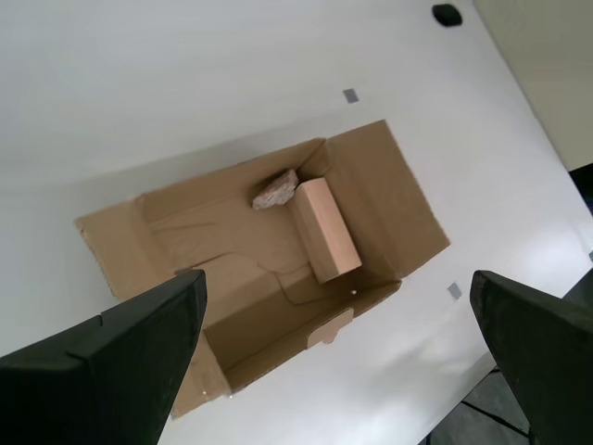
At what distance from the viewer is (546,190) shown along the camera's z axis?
2.567ft

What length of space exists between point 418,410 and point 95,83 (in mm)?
618

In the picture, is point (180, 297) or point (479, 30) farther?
point (479, 30)

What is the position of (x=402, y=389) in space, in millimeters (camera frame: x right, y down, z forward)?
(145, 236, 515)

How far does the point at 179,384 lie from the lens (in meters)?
0.09

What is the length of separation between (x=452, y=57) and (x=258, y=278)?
650mm

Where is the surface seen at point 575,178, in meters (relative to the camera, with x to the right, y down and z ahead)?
(0.648, -0.110, 0.844)

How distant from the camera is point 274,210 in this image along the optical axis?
498mm

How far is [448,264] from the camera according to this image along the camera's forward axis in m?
0.61

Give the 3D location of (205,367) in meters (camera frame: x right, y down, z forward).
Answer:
(-0.080, 0.119, 0.301)

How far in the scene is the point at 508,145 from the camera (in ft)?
2.52

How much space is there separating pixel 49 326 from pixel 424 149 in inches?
24.20

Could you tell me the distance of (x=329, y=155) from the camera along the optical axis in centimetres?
44.7

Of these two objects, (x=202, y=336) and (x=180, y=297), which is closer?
(x=180, y=297)

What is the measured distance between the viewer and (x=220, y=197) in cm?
47.2

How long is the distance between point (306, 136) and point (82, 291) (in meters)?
0.36

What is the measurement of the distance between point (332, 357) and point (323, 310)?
6.4 cm

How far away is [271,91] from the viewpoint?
0.56 metres

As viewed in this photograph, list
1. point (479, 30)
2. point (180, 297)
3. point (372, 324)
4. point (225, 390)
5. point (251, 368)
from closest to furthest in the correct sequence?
point (180, 297)
point (225, 390)
point (251, 368)
point (372, 324)
point (479, 30)

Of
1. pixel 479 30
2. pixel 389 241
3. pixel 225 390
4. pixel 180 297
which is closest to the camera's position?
pixel 180 297

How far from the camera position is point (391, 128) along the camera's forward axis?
25.16 inches

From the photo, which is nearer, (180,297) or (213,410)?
(180,297)

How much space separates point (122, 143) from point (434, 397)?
1.824ft
